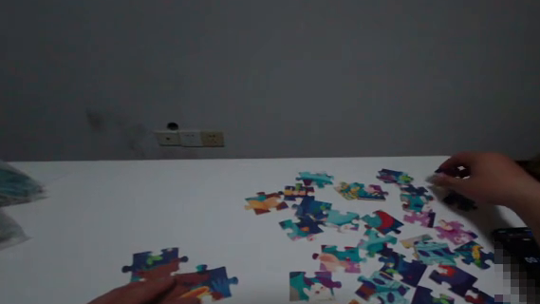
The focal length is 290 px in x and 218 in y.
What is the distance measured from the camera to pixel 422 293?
0.253 meters

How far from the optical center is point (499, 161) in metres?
0.349

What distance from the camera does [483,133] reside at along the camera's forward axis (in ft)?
5.647

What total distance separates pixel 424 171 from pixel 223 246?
0.386 metres

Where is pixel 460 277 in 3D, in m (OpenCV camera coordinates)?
(0.218, 0.184, 0.273)

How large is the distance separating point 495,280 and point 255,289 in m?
0.278

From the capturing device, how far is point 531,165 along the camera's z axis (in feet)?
5.575

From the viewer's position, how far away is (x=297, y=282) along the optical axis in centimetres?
27.5

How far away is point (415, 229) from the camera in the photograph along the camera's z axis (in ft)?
1.154

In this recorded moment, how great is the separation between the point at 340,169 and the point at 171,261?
12.61 inches

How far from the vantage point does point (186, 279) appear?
28.4 centimetres

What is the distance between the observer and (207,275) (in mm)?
288

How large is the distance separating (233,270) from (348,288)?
4.97 inches

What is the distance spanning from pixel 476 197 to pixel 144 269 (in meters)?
0.409

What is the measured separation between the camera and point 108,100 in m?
1.250

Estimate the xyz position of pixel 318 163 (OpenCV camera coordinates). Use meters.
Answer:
(0.086, 0.026, 0.527)

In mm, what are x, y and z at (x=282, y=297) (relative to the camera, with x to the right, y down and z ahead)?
(8, 189, 259)
